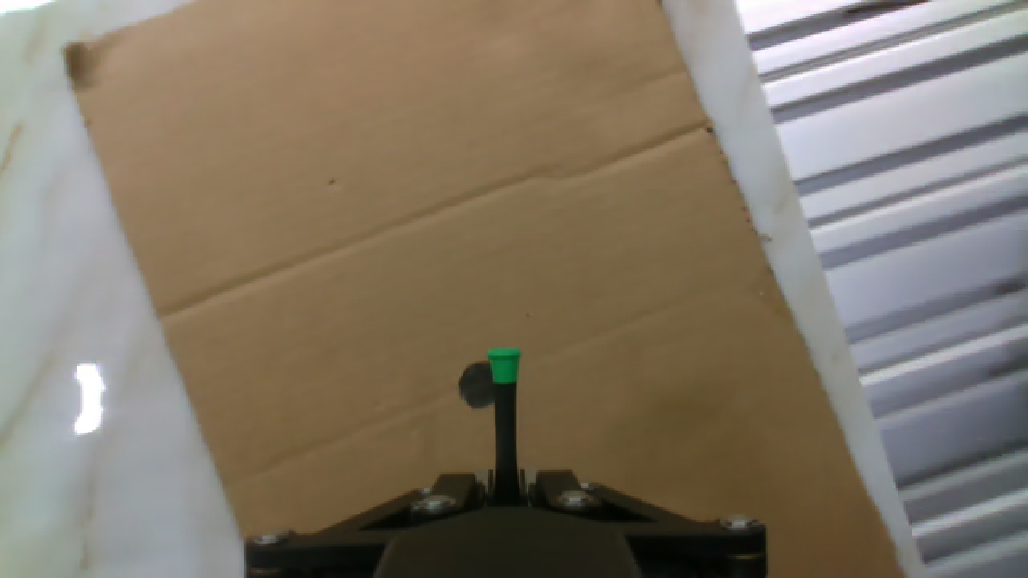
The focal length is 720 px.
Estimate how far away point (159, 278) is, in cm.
35.6
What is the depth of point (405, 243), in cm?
35.7
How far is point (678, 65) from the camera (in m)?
0.36
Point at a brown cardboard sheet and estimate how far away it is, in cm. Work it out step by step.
Pixel: (423, 187)
Edges: (200, 421), (746, 212)
Size in the image = sqrt((746 - 200)^2 + (421 - 212)^2) = 585 px
Physical size: about 28.6 cm
Depth = focal length * physical size / size in the image = 720 * 28.6 / 585 = 35.2 cm
